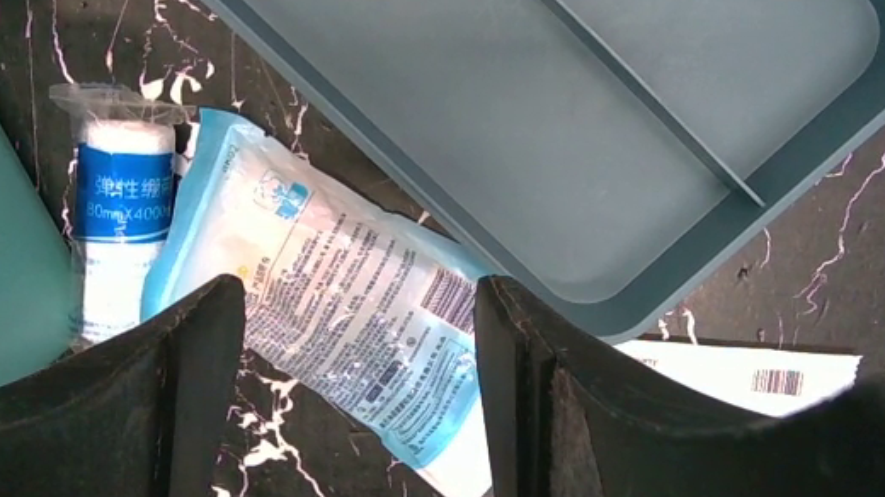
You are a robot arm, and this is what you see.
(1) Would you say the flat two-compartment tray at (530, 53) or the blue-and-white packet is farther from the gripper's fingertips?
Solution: flat two-compartment tray
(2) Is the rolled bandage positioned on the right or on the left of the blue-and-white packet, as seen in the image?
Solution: left
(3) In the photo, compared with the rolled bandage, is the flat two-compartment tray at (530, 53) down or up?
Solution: up
